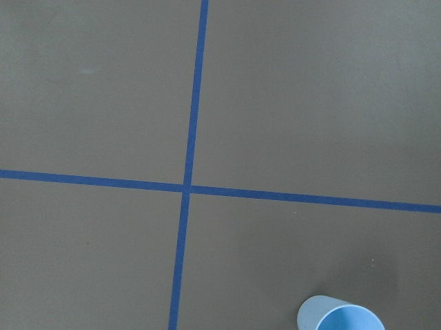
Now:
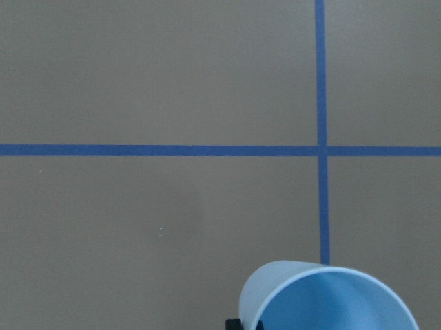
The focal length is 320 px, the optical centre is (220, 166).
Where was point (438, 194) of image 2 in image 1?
out of view
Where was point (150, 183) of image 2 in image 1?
[364, 226]
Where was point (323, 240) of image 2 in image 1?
out of view
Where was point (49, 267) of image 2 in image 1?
[297, 279]
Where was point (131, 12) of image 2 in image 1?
[353, 106]
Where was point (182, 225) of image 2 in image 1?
[385, 258]
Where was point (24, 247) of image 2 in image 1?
[281, 264]
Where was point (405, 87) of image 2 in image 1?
out of view
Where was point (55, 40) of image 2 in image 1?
[305, 123]
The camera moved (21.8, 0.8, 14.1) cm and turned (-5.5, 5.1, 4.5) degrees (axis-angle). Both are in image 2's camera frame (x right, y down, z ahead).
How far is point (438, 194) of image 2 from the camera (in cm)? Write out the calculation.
Match in image 1: out of view, so can't triangulate
Depth by eye ~ 34.0 cm
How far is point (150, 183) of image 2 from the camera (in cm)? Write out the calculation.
Match in image 1: (364, 226)
Lens distortion: small
With the camera's turn undone = (364, 226) rotated by (5.5, -5.1, -4.5) degrees = (332, 183)
Shift in x = 332 - 150 = 182 px
Pixels from centre = 332 - 220 = 112 px
Depth = (focal length * move right - pixels from centre * move ahead) / shift = (320 * 21.8 - 112 * 14.1) / 182 = (6976 - 1579.2) / 182 = 5396.8 / 182 = 29.7 cm
